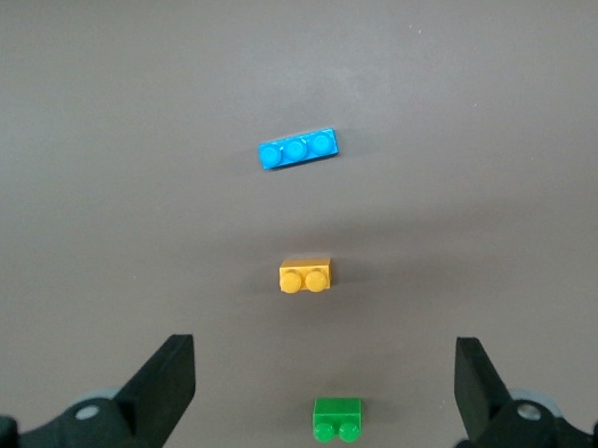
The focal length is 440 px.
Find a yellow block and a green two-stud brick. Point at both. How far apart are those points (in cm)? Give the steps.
Yellow block: pixel (304, 274), depth ~ 55.8 cm
Green two-stud brick: pixel (337, 416), depth ~ 57.8 cm
Offset across the image ~ 19.7 cm
Depth offset = 57.8 - 55.8 = 2.0 cm
Distance = sqrt(offset across the image**2 + depth offset**2) = sqrt(19.7**2 + 2.0**2) = 19.8 cm
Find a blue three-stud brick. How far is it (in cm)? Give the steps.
Location: (317, 145)
Edge pixels: (259, 158), (336, 140)
Apparent size = sqrt((336 - 259)**2 + (158 - 140)**2) = 79 px
Real size ~ 9.5 cm
Depth = focal length * real size / apparent size = 440 * 9.5 / 79 = 52.9 cm
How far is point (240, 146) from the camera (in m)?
0.580
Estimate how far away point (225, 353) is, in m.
0.607
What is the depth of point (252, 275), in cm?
59.7
